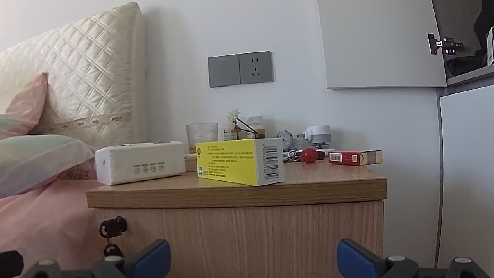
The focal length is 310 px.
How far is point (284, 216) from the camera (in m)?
0.355
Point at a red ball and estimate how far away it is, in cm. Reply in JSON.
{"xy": [309, 156], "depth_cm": 56.6}
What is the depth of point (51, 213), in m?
0.417
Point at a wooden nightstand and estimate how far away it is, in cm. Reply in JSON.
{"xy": [254, 252], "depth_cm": 36.7}
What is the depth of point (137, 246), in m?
0.393
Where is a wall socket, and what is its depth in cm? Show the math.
Position in the image: (254, 65)
Edges: (239, 69), (272, 66)
Apparent size = √((272 − 239)² + (69 − 66)²) = 33 px
Physical size ≈ 8.7 cm
Distance = focal length × physical size ÷ apparent size = 310 × 8.7 ÷ 33 = 81.7 cm
